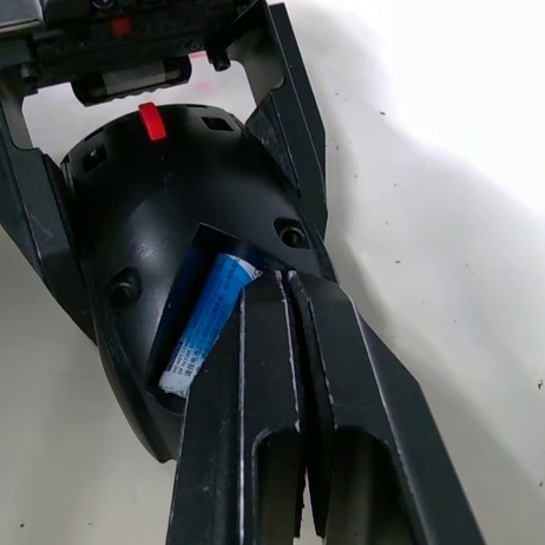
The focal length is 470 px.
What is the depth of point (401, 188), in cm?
14.5
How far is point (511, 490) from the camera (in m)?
0.098
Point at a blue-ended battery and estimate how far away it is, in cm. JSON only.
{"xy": [231, 273], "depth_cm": 10.0}
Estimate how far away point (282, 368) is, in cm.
6.3
